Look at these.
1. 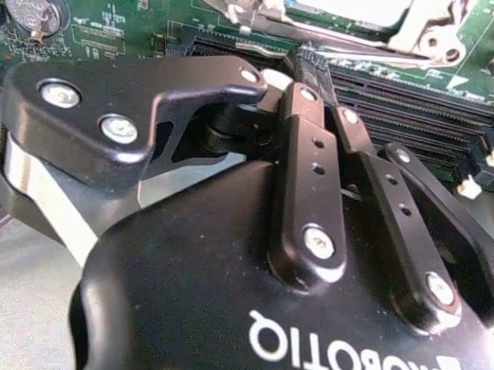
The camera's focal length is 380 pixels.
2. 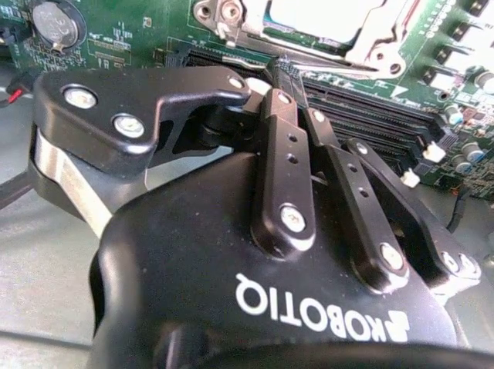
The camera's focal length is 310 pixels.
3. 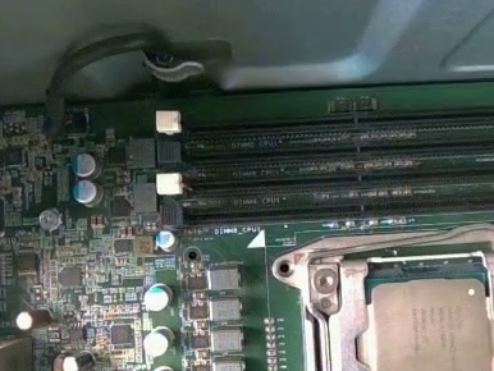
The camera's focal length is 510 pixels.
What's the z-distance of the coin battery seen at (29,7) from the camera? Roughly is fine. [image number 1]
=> 146 millimetres.
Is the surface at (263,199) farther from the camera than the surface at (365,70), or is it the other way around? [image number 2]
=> The surface at (365,70).
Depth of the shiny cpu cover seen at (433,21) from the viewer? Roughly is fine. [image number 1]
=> 129 millimetres.
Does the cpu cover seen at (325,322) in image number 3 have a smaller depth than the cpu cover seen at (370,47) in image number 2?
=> Nope.
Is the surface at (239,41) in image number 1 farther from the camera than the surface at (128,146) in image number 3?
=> Nope.
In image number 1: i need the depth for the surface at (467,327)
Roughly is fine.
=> 70 millimetres.
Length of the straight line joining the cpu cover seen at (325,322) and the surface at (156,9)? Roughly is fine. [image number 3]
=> 110 millimetres.
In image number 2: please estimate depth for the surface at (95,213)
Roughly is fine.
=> 67 millimetres.
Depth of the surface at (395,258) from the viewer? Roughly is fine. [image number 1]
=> 70 millimetres.
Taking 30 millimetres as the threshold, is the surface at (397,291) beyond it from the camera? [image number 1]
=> Yep.
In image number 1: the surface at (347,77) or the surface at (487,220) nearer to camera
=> The surface at (347,77).
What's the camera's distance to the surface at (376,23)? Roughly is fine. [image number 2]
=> 129 millimetres.
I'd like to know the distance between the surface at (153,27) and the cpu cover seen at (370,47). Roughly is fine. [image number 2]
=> 100 millimetres.
